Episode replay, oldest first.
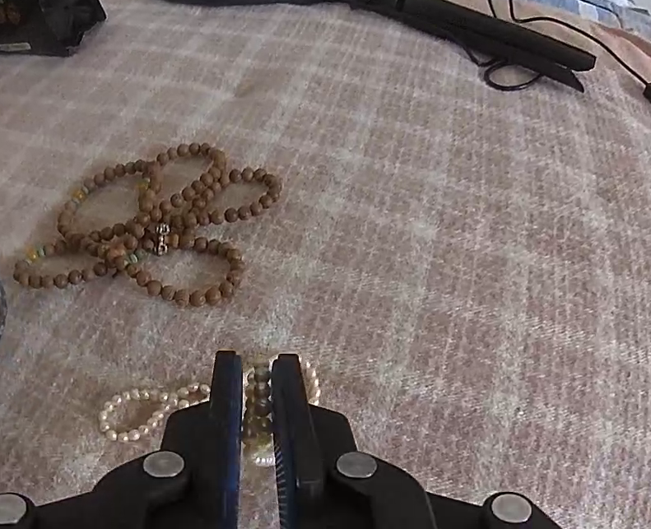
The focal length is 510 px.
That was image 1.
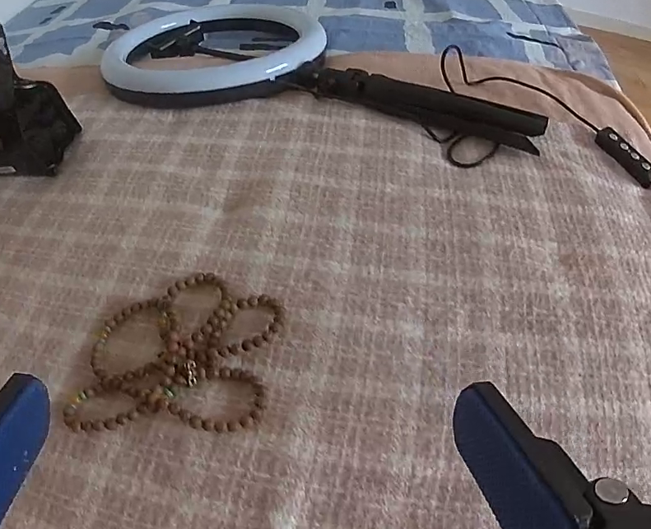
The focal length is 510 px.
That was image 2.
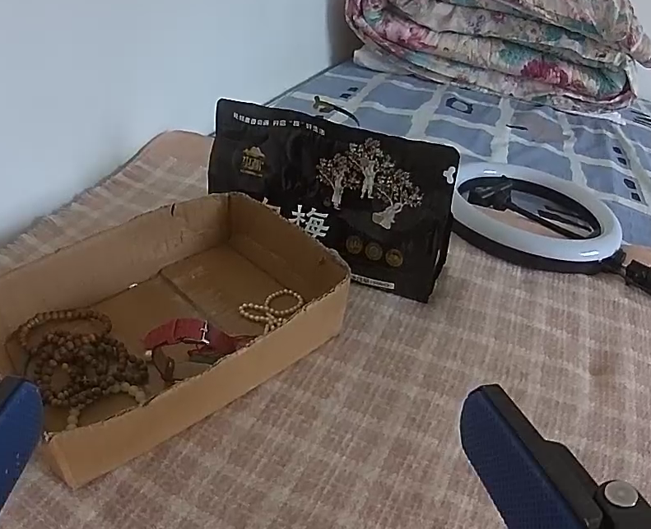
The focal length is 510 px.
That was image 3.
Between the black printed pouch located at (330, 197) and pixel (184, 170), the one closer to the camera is the black printed pouch located at (330, 197).
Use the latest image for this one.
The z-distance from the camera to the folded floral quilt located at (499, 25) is 1021 millimeters.
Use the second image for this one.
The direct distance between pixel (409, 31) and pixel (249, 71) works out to 263 millimeters.
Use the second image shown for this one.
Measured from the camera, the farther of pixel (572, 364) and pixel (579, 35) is pixel (579, 35).
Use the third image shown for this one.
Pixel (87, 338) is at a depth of 345 millimeters.
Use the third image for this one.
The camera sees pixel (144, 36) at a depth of 595 millimeters.
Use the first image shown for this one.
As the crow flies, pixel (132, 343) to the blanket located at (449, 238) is 155 millimeters.
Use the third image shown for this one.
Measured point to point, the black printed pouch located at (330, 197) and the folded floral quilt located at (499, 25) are 843 millimeters apart.
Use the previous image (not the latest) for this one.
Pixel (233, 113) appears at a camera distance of 438 millimeters.
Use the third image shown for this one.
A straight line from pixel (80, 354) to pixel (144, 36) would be 454 millimeters long.
